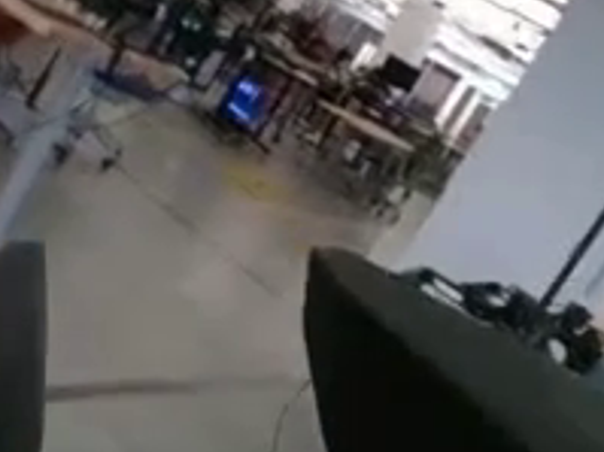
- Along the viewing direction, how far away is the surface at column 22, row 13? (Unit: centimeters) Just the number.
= 304
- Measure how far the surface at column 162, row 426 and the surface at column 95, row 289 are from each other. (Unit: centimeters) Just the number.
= 83
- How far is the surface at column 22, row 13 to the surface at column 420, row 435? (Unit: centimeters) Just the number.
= 316
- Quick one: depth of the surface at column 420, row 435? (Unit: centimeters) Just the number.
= 8
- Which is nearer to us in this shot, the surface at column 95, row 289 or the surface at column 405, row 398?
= surface at column 405, row 398
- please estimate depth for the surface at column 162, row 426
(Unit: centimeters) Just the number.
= 324
